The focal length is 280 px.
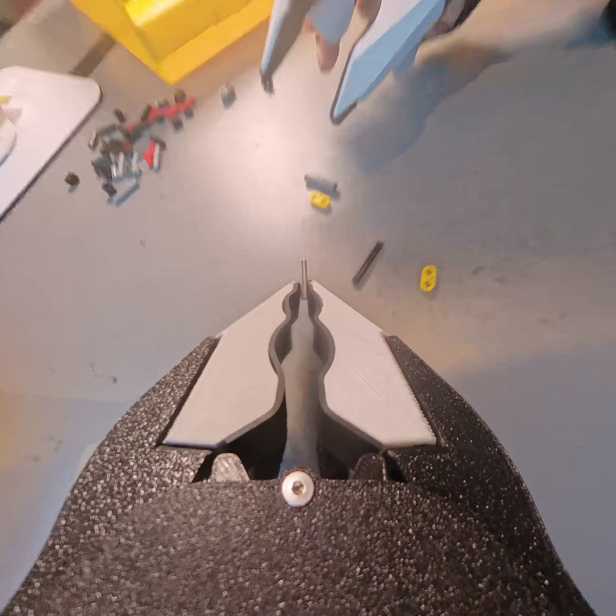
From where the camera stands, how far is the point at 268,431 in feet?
0.226

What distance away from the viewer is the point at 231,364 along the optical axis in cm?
8.5

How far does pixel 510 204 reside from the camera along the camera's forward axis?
0.176 meters

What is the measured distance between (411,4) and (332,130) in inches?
3.83

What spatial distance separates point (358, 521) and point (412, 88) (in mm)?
282

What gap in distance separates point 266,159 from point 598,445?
0.853ft

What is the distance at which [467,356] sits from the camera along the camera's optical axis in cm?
14.8

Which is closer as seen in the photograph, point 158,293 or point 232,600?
point 232,600

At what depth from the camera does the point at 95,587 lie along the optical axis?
0.040 meters

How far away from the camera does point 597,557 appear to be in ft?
0.372

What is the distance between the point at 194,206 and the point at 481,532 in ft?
0.758

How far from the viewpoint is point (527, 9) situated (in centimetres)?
23.3

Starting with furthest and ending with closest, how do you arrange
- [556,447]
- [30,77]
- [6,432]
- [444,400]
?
[30,77] > [6,432] > [556,447] > [444,400]

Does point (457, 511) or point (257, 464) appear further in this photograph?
point (257, 464)

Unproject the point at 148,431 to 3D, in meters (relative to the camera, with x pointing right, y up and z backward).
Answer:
(-0.038, -0.029, -0.065)

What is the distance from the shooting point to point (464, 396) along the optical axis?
14.2 centimetres

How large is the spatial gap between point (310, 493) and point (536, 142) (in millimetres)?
251

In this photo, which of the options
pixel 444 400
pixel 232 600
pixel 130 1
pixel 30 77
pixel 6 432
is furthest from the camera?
pixel 130 1

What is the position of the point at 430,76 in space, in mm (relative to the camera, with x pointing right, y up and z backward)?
(97, 183, -223)

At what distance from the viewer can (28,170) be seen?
0.244m

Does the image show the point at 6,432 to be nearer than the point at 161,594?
No

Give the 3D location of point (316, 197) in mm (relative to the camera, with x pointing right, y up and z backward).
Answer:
(6, 77, -194)

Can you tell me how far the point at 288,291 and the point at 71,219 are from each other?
216mm
